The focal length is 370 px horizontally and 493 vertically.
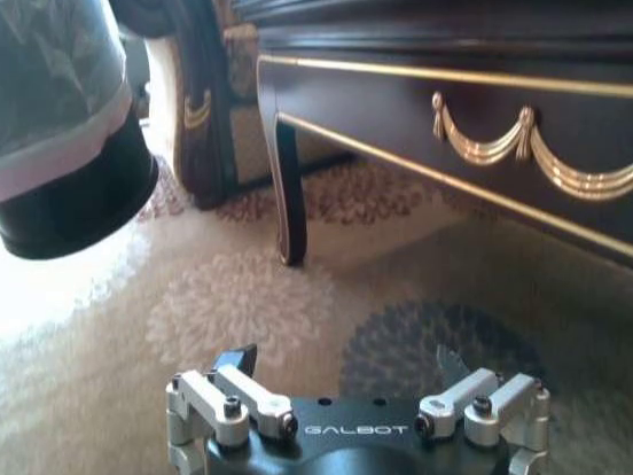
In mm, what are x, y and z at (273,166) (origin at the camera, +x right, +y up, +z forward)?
(-110, 137, 969)

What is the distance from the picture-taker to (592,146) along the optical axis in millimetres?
298

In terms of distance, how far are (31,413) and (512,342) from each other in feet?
3.009

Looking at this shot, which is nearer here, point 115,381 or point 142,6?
point 115,381

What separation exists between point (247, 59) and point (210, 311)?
0.726m

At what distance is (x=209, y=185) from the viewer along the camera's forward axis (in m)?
1.392

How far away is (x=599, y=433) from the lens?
1.847ft

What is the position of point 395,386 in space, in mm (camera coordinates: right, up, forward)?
(143, -202, 676)

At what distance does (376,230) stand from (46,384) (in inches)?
33.95

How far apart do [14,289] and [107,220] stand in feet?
2.647

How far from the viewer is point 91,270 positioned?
1.138m

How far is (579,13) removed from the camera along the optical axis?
0.279m

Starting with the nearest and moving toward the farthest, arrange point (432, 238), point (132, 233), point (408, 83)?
1. point (408, 83)
2. point (432, 238)
3. point (132, 233)

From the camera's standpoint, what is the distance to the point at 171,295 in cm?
97.5

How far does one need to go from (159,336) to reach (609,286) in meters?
1.021

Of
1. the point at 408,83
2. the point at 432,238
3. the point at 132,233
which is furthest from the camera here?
the point at 132,233

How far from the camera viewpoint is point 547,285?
860 mm

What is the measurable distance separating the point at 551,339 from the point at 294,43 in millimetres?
669

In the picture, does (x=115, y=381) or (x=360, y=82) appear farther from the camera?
(x=115, y=381)

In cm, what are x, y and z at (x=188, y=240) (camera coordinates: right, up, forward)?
(-41.5, -0.7, 122.7)

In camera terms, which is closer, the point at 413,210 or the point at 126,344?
the point at 126,344

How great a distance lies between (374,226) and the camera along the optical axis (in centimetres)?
117.5

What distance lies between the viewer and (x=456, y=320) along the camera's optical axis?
0.798 m
